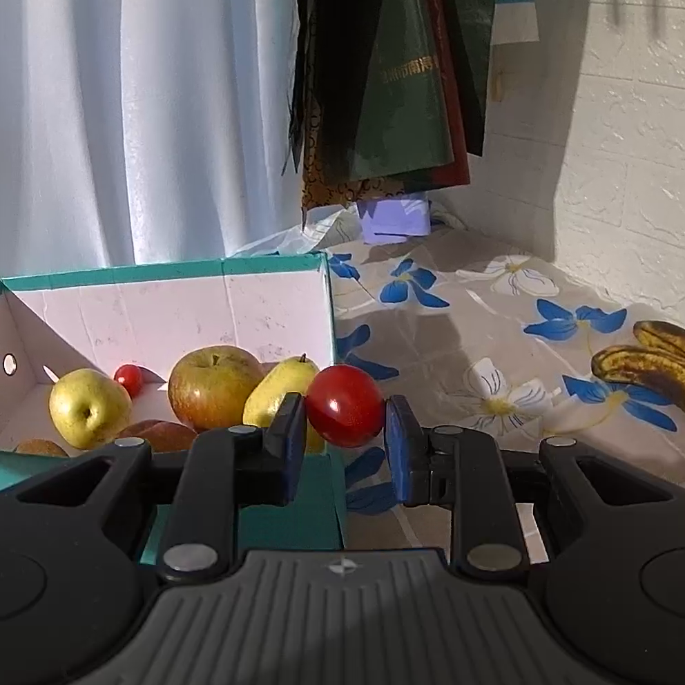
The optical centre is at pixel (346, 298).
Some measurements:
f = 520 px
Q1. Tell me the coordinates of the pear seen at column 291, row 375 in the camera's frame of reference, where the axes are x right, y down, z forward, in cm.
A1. [-3.0, 5.4, 30.3]

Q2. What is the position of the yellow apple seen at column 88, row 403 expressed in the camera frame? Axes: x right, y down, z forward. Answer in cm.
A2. [-17.4, 8.2, 31.7]

